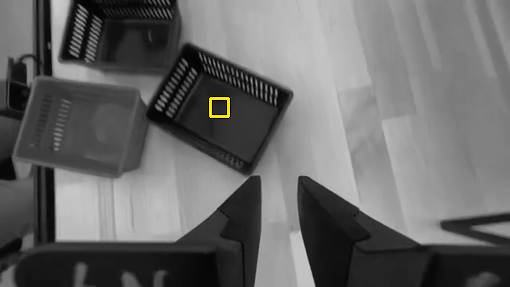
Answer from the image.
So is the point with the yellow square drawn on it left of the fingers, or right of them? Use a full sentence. To grasp the point with the yellow square drawn on it, the jaws have to slide left.
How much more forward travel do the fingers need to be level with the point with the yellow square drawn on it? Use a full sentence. Counting only the direction the gripper points, the point with the yellow square drawn on it is ahead of the jaw tips by 262 mm.
